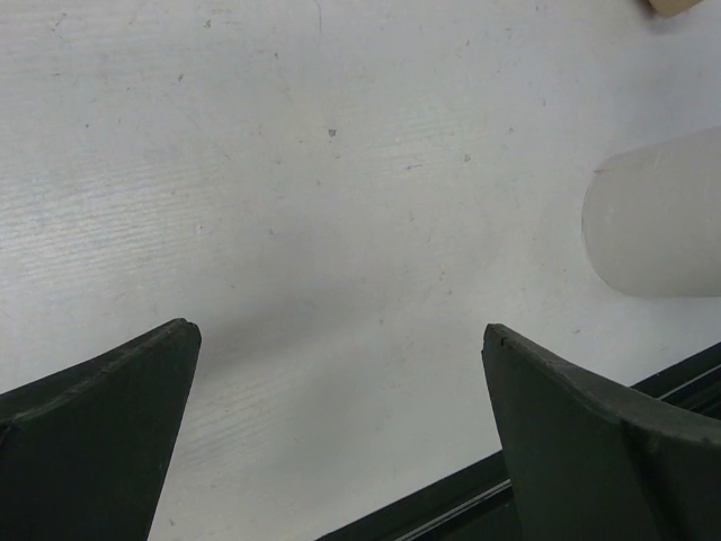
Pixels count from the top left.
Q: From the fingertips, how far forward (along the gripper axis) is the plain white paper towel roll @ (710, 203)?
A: 4.9 inches
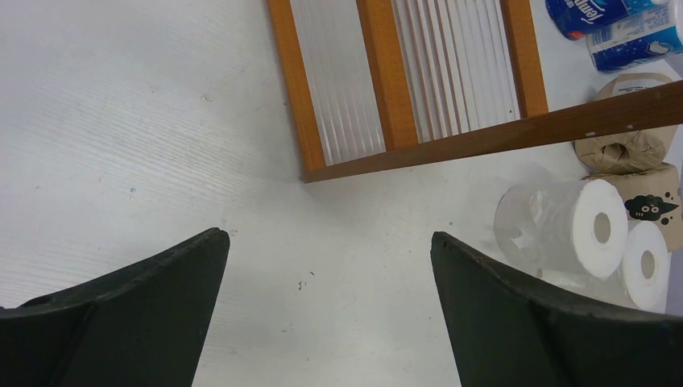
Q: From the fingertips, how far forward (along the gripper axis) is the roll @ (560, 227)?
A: 5.4 inches
